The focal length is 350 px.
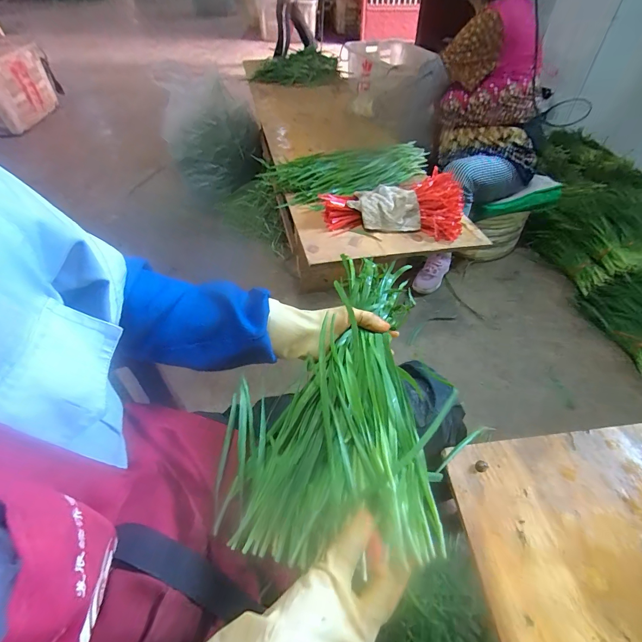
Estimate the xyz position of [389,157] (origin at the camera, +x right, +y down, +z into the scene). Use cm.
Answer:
(20.3, -47.4, 103.4)

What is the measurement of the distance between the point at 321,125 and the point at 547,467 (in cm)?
122.4

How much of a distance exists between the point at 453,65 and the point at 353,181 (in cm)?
53.1

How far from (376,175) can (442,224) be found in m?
0.297

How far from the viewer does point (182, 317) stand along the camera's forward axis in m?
0.401

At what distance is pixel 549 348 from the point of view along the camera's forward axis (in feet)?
3.679

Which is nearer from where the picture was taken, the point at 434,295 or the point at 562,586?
the point at 562,586

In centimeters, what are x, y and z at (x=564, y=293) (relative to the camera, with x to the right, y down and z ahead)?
(93.4, -10.5, 128.4)

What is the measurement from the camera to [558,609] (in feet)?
1.006

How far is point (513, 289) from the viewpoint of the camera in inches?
53.08

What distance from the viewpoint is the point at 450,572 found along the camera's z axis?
681 mm

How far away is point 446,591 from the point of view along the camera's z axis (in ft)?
2.130

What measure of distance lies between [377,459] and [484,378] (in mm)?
854

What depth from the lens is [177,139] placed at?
167.3 centimetres

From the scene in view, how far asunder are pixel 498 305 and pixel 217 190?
137.7 centimetres

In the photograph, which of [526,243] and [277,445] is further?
[526,243]

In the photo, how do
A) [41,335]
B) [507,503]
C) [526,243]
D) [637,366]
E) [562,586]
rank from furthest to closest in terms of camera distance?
[526,243]
[637,366]
[507,503]
[562,586]
[41,335]

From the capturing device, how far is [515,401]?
983 millimetres

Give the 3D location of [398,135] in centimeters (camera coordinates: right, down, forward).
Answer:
(31.4, -73.0, 140.6)

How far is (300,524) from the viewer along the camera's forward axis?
0.334m

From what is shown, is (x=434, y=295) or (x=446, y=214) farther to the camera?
(x=434, y=295)

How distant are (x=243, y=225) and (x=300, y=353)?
1.380 metres

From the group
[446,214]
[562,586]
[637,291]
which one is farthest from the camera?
[637,291]
